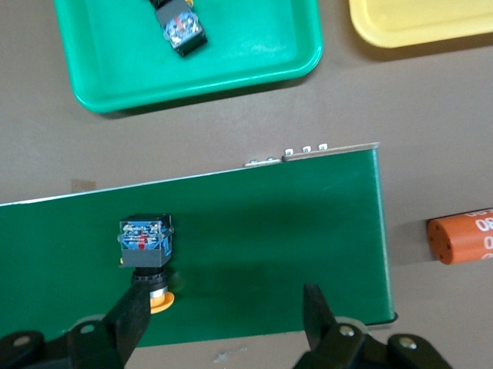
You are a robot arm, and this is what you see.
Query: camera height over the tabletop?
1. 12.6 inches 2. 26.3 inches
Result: 1
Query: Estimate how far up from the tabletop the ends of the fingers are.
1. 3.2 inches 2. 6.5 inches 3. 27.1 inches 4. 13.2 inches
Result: 2
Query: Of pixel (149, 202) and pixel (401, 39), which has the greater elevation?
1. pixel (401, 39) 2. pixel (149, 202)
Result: 2
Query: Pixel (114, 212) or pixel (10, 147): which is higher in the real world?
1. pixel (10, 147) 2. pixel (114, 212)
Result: 2
